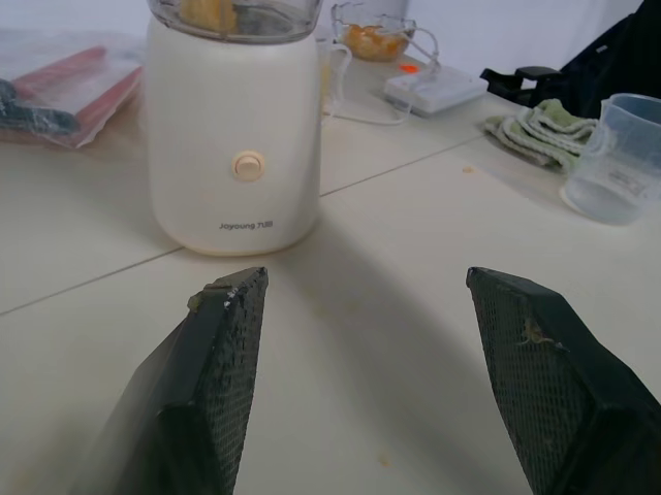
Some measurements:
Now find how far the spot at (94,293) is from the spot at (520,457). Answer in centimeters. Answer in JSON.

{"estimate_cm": 27.1}

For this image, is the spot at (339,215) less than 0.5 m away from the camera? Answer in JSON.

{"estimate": true}

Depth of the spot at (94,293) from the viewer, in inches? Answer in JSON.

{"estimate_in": 10.5}

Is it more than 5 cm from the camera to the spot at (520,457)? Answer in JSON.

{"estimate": true}

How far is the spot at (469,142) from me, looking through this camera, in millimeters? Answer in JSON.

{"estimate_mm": 526}

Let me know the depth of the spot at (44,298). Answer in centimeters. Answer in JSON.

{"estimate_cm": 26.0}

